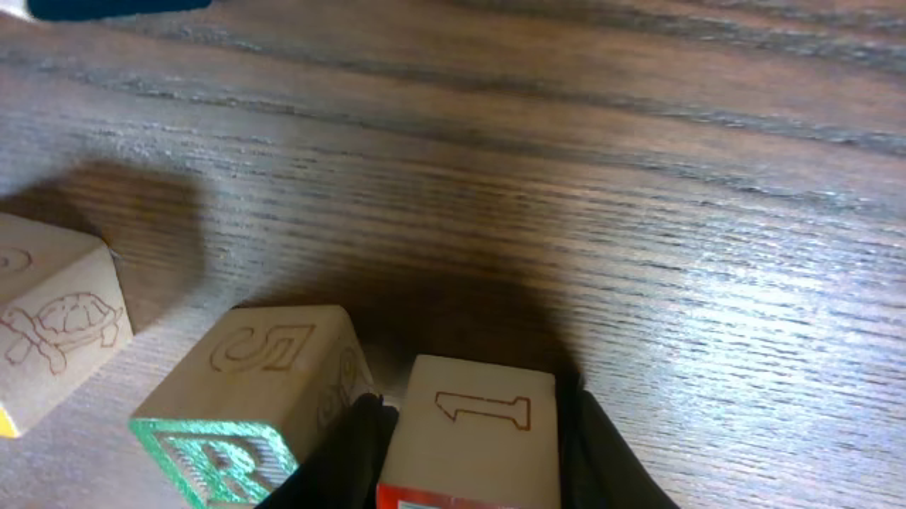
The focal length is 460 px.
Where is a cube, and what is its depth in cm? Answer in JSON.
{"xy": [473, 444], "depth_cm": 7.6}
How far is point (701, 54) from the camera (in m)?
0.06
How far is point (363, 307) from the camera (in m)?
0.10
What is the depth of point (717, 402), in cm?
9.2
